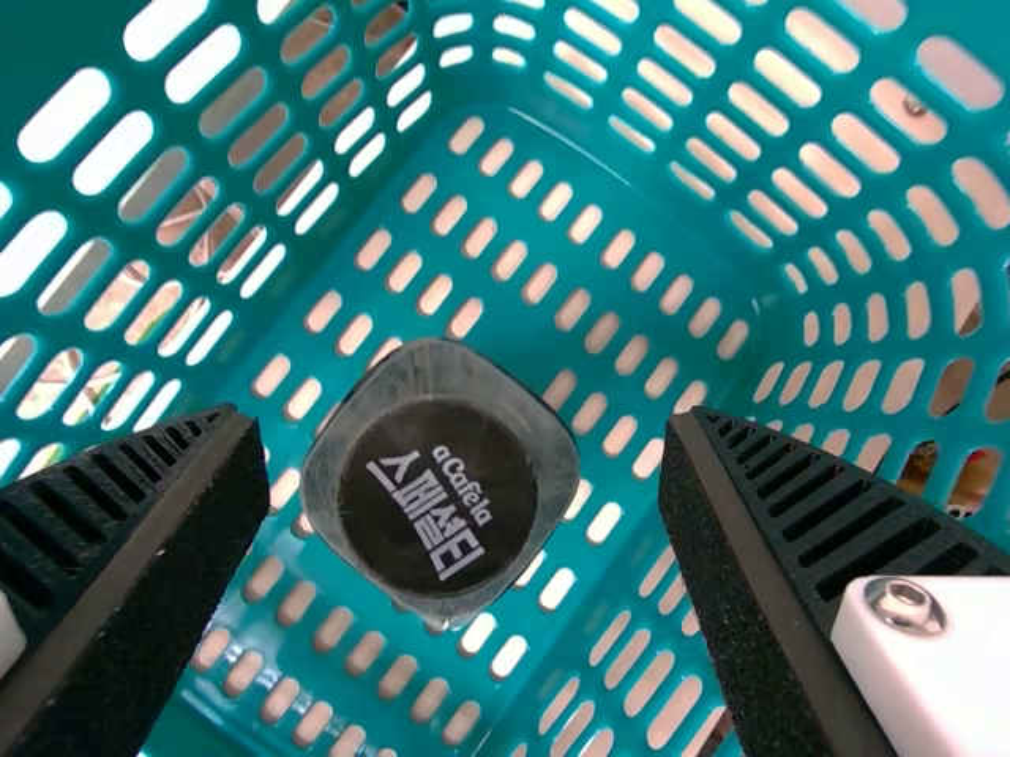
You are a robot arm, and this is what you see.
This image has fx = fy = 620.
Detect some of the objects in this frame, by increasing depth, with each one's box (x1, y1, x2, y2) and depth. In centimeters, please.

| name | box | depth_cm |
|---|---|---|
| clear jar with black lid | [301, 339, 579, 628] | 11.8 |
| teal plastic basket | [0, 0, 1010, 755] | 25.0 |

